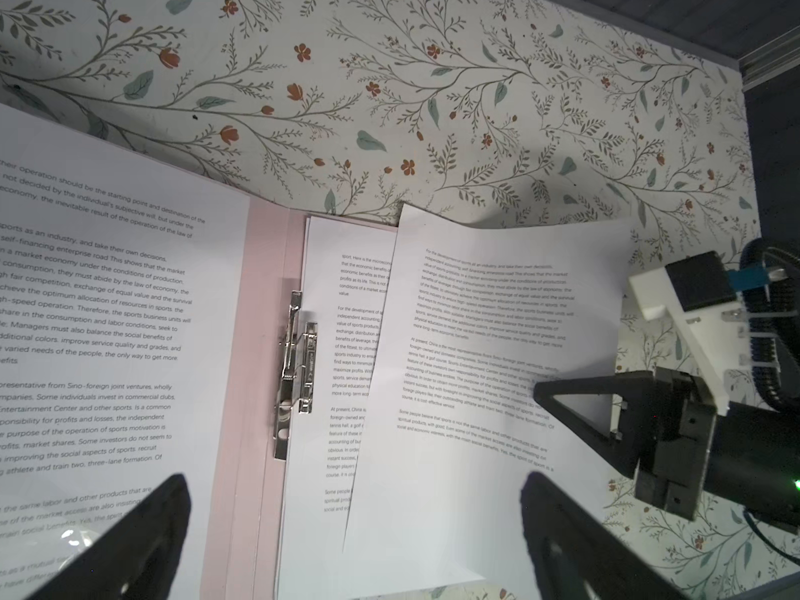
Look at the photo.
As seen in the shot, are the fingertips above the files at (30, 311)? No.
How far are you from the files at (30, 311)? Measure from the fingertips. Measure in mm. My estimate: 220 mm.
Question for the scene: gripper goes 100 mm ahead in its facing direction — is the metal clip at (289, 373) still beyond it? Yes
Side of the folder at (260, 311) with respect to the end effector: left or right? Left, I think.
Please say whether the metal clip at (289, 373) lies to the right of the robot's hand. No
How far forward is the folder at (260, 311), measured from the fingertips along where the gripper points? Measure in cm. Approximately 19.2 cm.
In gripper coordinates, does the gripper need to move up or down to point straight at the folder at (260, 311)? For pointing at the folder at (260, 311), the required vertical shift in gripper coordinates is down.
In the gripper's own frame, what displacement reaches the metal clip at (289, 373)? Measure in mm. Move the gripper 53 mm left, 93 mm down and 169 mm forward.
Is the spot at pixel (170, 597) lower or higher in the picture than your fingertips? In the picture, the spot at pixel (170, 597) appears lower than the fingertips.
